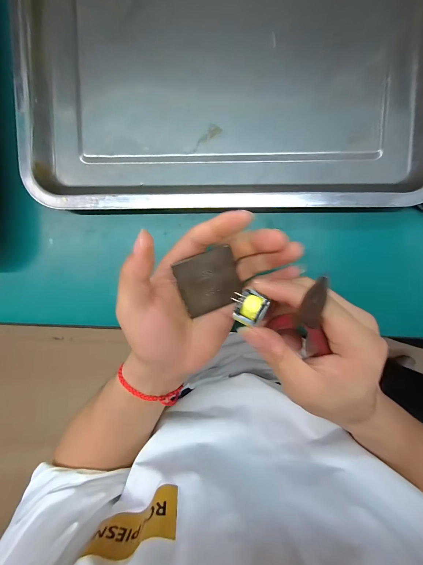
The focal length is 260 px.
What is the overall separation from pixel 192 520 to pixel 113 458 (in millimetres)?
117

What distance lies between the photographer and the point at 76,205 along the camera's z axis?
24.4 centimetres

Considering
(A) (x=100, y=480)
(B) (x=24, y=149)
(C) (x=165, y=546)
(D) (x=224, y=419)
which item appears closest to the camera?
(C) (x=165, y=546)

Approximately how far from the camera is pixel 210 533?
187mm

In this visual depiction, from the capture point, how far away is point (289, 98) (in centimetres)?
24.8

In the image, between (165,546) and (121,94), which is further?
(121,94)

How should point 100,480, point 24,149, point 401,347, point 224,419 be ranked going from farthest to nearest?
point 401,347, point 224,419, point 100,480, point 24,149

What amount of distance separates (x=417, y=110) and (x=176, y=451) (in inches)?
16.08

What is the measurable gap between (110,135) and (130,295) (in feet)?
0.599

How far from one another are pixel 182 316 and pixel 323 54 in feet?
0.900

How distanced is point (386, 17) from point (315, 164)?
0.135 m

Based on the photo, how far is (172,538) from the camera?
187 mm

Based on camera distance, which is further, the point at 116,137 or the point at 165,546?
the point at 116,137

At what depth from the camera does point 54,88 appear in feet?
0.822

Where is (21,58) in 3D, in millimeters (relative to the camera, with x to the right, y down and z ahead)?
(-175, -206, 239)

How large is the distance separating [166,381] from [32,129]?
26.7cm

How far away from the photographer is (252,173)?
0.835 ft

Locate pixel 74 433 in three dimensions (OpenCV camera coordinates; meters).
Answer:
(-0.154, 0.169, 0.292)

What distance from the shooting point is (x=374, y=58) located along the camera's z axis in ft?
0.784

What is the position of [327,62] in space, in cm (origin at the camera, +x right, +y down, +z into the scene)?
(10.8, -20.6, 24.3)

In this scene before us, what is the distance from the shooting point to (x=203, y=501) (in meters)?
0.209

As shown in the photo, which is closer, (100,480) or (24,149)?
(24,149)

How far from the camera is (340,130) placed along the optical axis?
0.816ft
